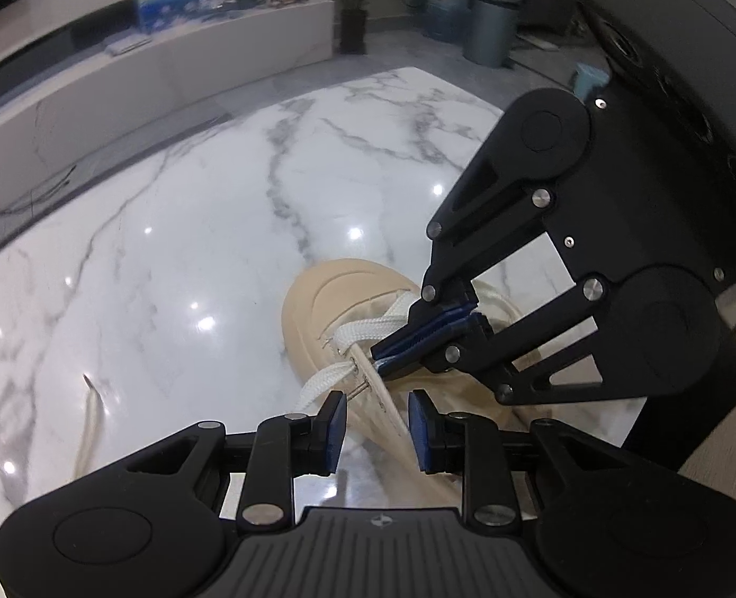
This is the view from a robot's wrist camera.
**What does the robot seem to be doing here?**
Threading or handling a shoelace.

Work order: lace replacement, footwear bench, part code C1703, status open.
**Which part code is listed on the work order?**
The part code listed is C1703.

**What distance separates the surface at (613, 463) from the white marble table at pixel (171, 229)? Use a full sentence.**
Taking depth into account, the surface at (613, 463) and the white marble table at pixel (171, 229) are 0.399 m apart.

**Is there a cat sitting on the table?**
No, there isn't.

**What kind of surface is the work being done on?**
It is being done on a shiny white marble-look surface with grey veins.

